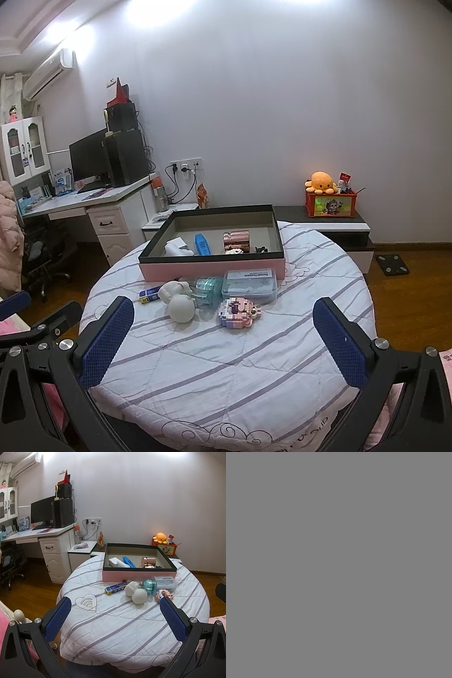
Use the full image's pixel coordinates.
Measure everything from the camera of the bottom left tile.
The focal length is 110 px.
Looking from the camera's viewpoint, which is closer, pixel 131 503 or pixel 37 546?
pixel 131 503

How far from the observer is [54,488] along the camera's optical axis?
1.158 metres

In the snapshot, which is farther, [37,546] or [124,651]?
[37,546]

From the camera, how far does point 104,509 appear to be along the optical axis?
131.5cm

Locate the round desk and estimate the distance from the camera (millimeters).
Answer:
(117, 626), 228 millimeters

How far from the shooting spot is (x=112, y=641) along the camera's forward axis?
0.630 feet

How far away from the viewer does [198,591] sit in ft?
1.042

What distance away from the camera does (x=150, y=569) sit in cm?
35.2

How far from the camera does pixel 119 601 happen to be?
299 millimetres

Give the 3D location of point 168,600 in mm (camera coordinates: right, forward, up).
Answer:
(56, 93, -35)

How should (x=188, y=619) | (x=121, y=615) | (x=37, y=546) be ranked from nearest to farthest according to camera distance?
(x=188, y=619), (x=121, y=615), (x=37, y=546)

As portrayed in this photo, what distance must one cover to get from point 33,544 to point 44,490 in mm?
1083

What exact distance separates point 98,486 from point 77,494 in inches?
12.37

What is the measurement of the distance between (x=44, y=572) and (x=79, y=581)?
160.3 centimetres

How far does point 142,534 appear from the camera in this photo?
56.71 inches

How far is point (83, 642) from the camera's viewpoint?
0.193 m

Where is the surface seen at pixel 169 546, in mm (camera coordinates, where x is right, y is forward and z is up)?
(739, 1265, 240)

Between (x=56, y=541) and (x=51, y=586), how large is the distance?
2.192 feet
